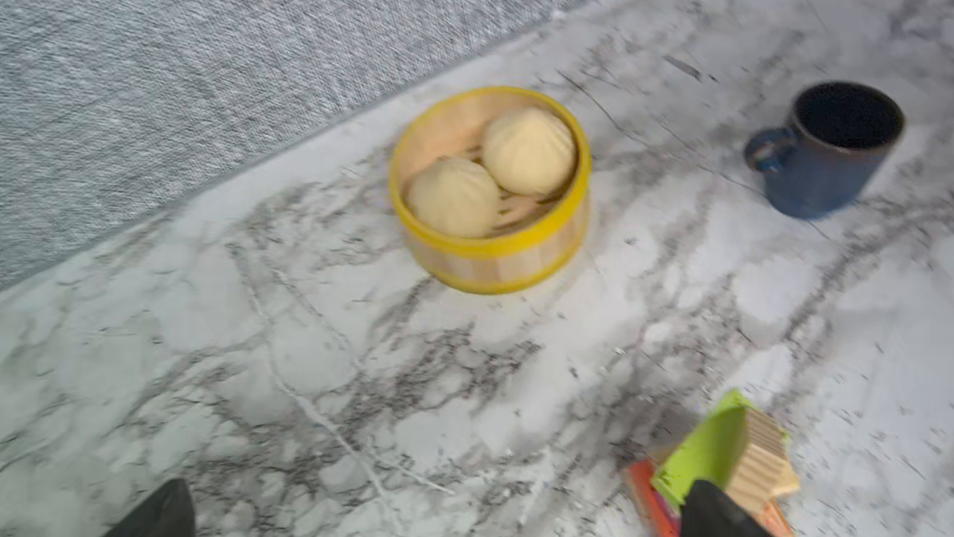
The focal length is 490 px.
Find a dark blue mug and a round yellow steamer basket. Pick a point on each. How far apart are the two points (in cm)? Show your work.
Dark blue mug: at (817, 157), depth: about 33.3 cm
Round yellow steamer basket: at (493, 265), depth: about 37.2 cm
Difference in the image plane: about 22.4 cm
Depth difference = 37.2 - 33.3 = 3.9 cm
Total distance = sqrt(difference in the image plane^2 + depth difference^2) = sqrt(22.4^2 + 3.9^2) = 22.7 cm
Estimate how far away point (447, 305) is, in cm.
40.6
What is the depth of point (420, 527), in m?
0.32
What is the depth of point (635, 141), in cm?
45.8
